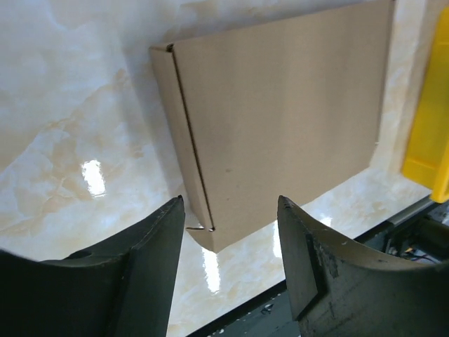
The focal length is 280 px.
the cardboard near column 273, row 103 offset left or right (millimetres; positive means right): +30
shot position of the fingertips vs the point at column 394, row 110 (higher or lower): lower
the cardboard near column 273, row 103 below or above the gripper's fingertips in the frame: above
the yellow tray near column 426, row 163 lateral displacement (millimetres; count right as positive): +263
